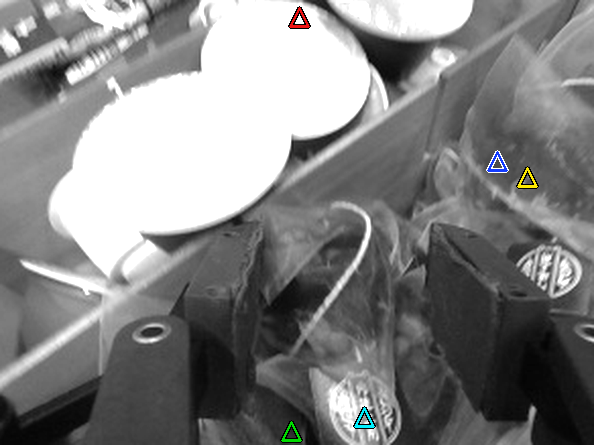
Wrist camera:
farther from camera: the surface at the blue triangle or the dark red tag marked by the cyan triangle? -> surface at the blue triangle
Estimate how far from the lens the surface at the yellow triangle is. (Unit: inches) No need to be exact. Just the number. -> 4
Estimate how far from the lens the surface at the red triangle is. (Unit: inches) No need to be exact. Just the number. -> 6
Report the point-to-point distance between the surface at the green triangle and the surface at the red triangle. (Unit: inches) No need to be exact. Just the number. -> 5
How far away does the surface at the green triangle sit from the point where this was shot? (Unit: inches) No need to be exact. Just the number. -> 4
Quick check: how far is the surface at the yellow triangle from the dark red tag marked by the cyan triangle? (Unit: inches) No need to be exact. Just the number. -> 3
